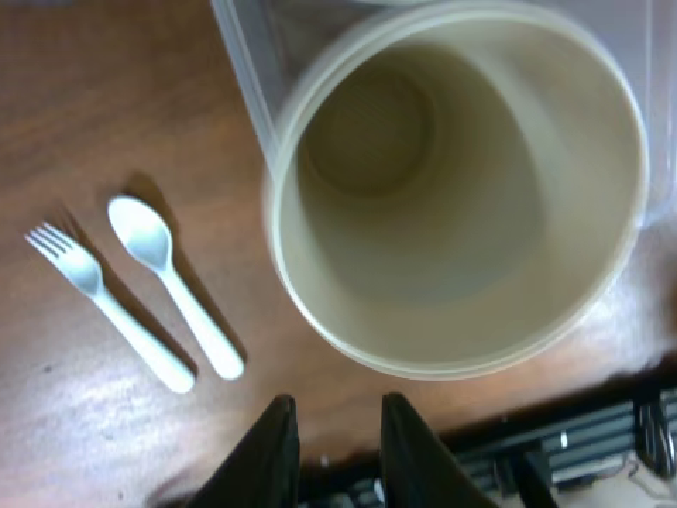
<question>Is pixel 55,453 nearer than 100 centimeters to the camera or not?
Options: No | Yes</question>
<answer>Yes</answer>
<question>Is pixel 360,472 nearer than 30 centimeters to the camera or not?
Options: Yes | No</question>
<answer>No</answer>
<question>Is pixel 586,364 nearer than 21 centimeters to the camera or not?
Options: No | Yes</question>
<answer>No</answer>
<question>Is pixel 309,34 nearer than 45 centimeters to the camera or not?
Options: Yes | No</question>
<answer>Yes</answer>
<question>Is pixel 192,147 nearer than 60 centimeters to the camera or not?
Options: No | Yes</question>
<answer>Yes</answer>
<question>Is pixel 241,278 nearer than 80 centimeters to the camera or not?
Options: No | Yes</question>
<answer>Yes</answer>
